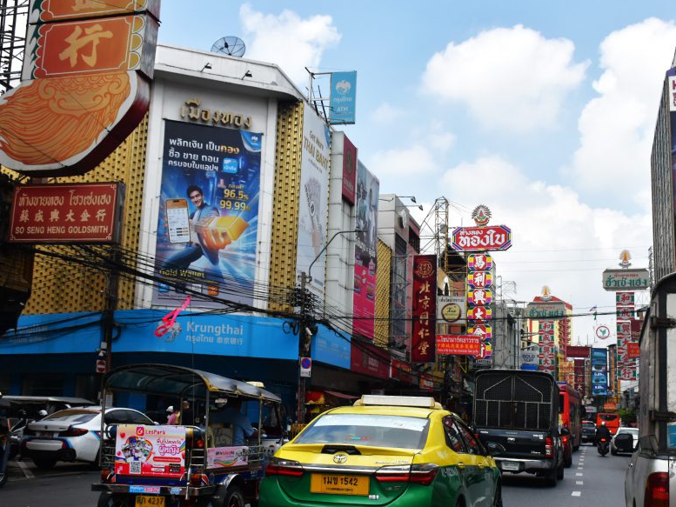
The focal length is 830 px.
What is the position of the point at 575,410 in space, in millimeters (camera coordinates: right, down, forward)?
(10595, 6986, 36600)

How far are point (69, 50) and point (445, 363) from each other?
132 ft

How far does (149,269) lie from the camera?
33248 mm

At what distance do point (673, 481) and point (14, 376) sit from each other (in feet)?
117

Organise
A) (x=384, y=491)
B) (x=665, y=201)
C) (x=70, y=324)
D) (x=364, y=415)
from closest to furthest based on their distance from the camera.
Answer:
1. (x=384, y=491)
2. (x=364, y=415)
3. (x=70, y=324)
4. (x=665, y=201)

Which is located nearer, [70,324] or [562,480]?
[562,480]

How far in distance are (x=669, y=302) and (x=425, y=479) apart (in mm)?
2506

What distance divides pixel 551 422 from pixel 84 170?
13305 millimetres

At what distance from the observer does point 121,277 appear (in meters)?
34.1

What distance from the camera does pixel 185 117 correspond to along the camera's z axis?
3552cm

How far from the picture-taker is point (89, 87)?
824 inches

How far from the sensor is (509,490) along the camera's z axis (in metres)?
17.3

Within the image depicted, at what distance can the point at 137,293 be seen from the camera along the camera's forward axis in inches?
1347

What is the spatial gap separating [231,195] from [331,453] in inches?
1129

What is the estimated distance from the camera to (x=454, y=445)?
8.46 meters

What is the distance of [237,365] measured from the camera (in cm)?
3548

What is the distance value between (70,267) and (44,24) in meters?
15.1

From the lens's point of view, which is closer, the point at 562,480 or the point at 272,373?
the point at 562,480

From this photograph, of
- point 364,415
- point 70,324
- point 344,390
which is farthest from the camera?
point 344,390

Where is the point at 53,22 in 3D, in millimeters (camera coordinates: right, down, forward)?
(-7382, -6009, 21762)

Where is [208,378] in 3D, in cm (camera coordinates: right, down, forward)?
(-160, 155, 1026)

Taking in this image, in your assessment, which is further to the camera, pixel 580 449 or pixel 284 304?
pixel 580 449

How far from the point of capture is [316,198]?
38.6 m
